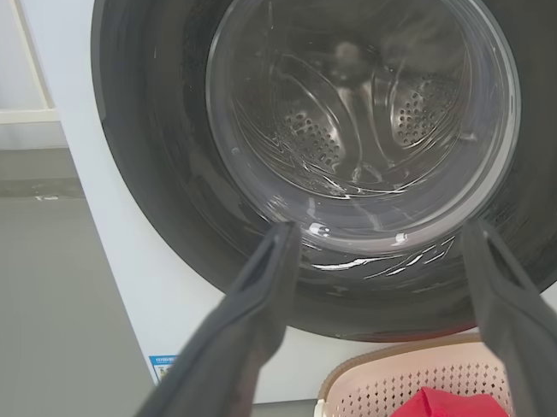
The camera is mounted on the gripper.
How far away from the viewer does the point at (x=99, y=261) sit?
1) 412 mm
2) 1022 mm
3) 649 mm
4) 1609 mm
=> 2) 1022 mm
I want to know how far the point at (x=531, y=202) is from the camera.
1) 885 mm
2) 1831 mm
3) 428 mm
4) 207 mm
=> 3) 428 mm
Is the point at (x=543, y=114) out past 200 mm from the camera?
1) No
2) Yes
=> 2) Yes
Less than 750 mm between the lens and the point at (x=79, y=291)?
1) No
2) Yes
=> 1) No
